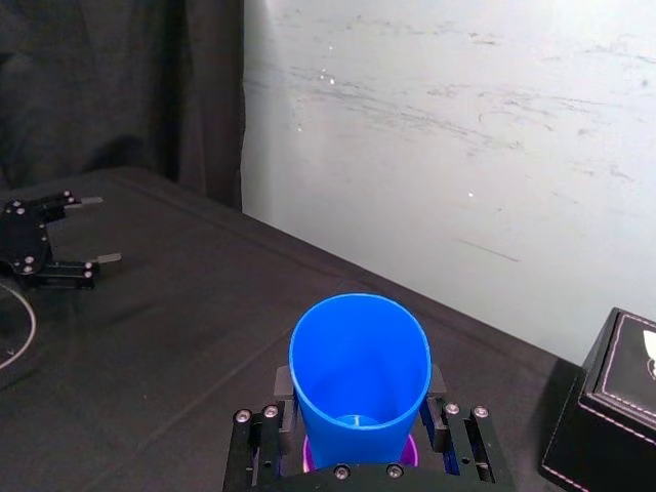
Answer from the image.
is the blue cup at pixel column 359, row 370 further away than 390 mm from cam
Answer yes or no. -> No.
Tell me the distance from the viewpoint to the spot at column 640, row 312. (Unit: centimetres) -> Approx. 59.1 cm.
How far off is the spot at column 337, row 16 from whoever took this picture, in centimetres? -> Approx. 72.5 cm.
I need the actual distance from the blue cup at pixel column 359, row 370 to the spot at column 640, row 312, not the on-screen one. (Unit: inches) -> Approx. 23.3 in.
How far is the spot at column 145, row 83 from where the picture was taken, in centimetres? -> Approx. 75.1 cm.
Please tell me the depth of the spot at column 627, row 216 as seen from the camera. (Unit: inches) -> Approx. 21.9 in.
